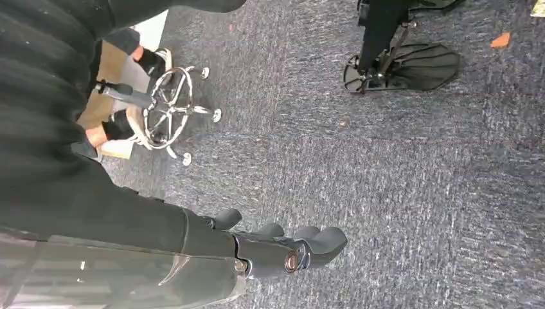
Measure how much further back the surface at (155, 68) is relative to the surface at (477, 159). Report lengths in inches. 34.9 in.
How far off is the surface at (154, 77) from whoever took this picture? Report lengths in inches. 60.8 in.
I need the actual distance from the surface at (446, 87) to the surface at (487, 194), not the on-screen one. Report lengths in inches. 10.9 in.
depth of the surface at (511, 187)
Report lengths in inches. 23.2 in.
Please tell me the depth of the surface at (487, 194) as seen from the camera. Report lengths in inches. 24.0 in.
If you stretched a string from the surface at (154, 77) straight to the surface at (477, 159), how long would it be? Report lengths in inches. 59.8 in.
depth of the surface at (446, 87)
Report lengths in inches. 27.5 in.
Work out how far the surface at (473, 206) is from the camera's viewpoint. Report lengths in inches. 24.4 in.
